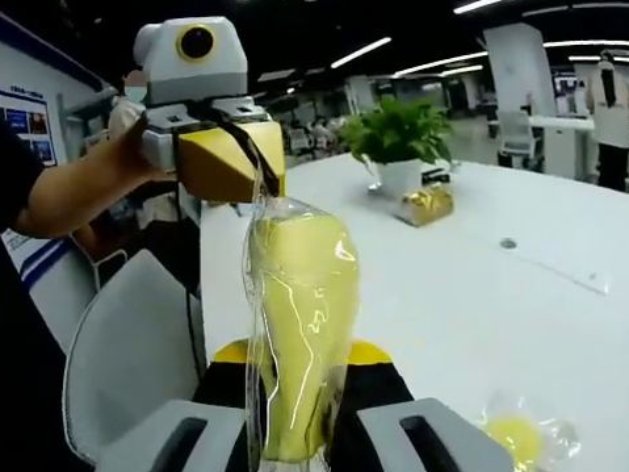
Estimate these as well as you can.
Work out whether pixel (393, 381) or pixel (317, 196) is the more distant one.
pixel (317, 196)
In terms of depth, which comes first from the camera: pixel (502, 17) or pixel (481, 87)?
pixel (502, 17)
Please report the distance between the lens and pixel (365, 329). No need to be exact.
39 centimeters
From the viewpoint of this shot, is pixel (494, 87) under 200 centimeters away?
no
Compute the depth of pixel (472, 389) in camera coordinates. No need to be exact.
25 centimeters
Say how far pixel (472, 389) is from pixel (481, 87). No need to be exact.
588 centimeters
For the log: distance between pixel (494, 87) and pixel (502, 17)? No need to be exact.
146 centimeters
